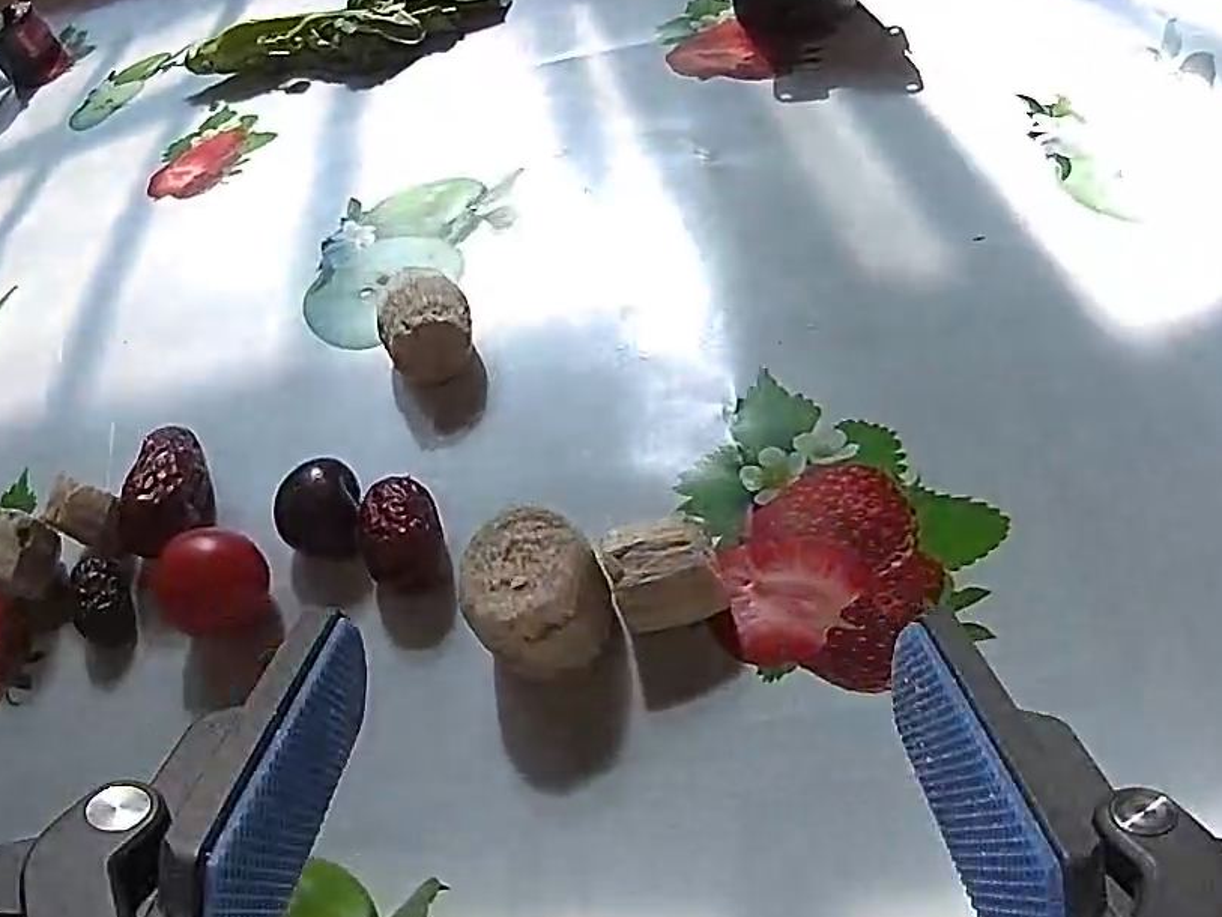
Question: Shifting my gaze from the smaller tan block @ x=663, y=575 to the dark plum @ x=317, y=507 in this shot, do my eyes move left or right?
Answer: left

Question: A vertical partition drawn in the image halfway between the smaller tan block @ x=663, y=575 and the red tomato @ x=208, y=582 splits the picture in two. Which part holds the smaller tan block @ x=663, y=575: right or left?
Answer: right

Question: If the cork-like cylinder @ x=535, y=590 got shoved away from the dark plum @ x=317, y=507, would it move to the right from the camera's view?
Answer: yes

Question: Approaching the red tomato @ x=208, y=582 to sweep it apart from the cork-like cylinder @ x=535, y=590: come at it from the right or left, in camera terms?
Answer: right

